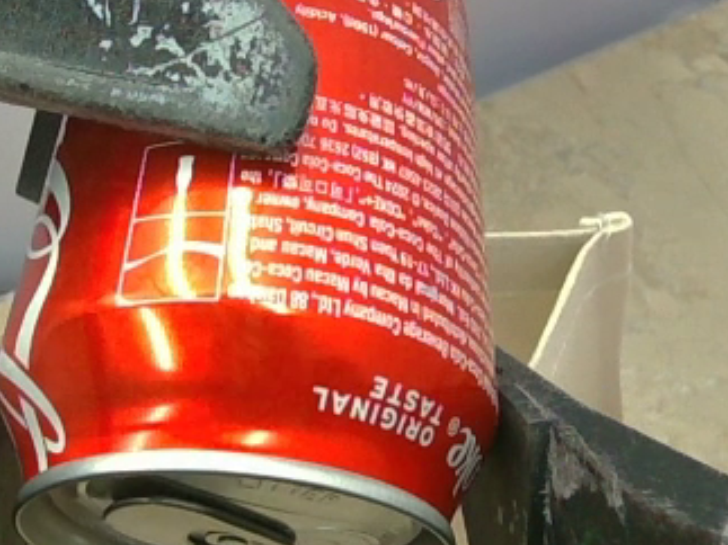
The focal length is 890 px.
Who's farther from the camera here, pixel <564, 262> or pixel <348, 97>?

pixel <564, 262>

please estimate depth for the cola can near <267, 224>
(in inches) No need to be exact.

4

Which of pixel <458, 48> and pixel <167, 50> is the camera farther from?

pixel <458, 48>

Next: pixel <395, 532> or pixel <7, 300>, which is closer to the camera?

pixel <395, 532>

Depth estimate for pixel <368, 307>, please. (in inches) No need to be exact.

4

